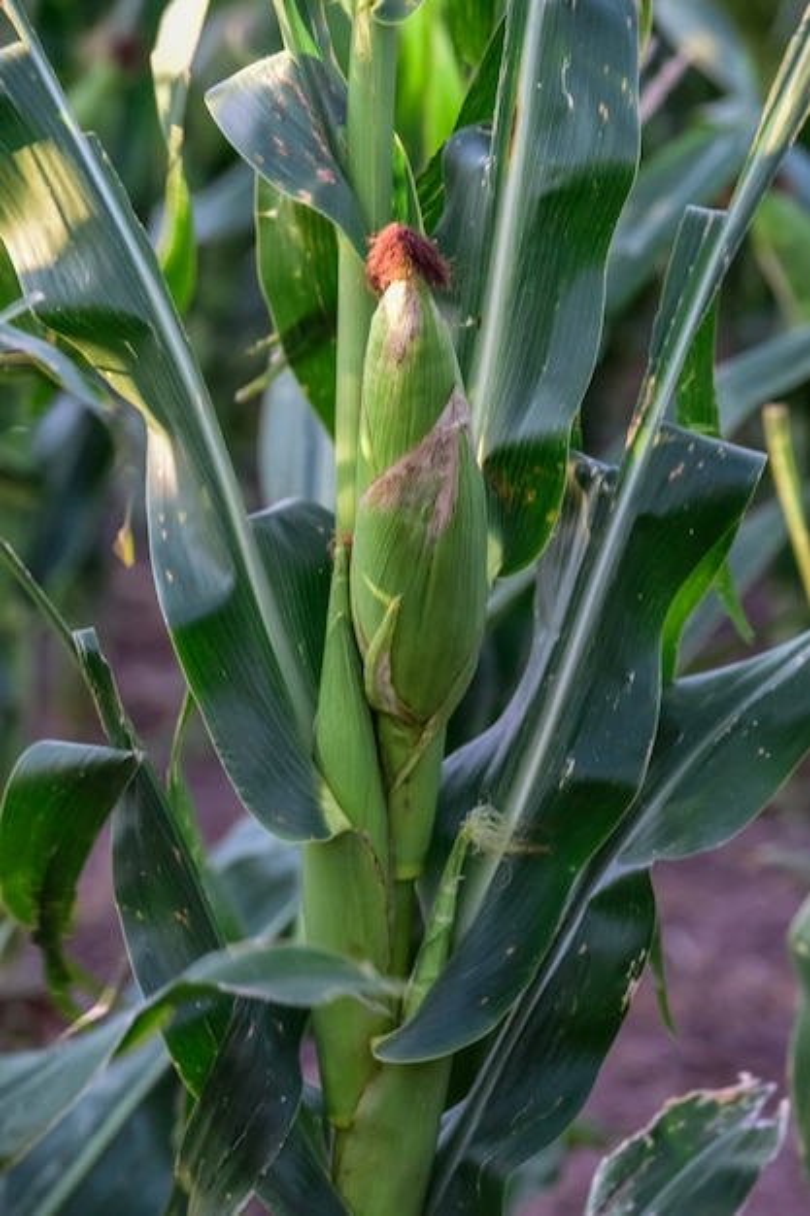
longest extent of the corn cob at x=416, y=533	27.1 cm.
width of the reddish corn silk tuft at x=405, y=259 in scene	3.4 cm.
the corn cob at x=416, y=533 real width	5.4 cm.
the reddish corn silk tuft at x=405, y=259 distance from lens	98.3 cm.
